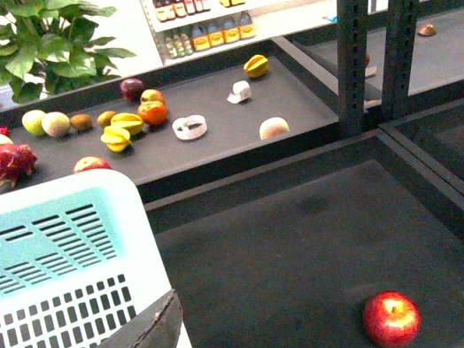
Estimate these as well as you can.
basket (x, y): x=80, y=256
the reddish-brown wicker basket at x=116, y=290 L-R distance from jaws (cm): not visible
